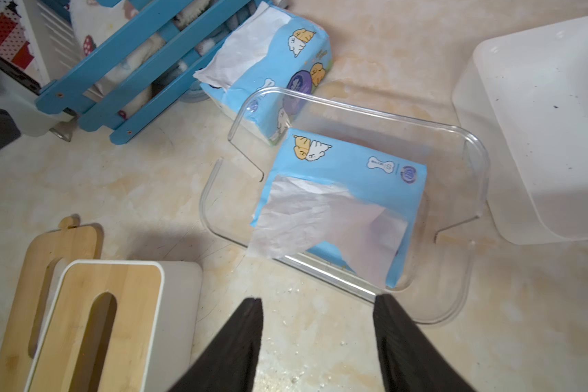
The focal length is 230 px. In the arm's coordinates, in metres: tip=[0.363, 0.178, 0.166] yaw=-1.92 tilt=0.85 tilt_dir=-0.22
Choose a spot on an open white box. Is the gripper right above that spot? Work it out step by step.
Open white box: pixel (554, 123)
Where the gripper would land: (339, 294)
Error right in the image ≈ 0.238 m
Error up in the image ≈ 0.160 m
Image right, in the arm's axes = (cos(yaw), sin(yaw)) = (cos(-1.92), sin(-1.92)) = (-0.342, -0.940)
Image up, in the arm's axes = (-sin(yaw), cos(yaw)) = (0.940, -0.342)
Move = error right × image right + error up × image up = 0.238 × (-0.342, -0.940) + 0.160 × (0.940, -0.342) = (0.069, -0.278) m
Target = tip + move = (0.363, 0.178) + (0.069, -0.278) = (0.432, -0.100) m
Length of the move = √(0.069² + (-0.278)²) = 0.286 m
Lined up (within 0.02 m)? 0.286 ≥ 0.02, so no
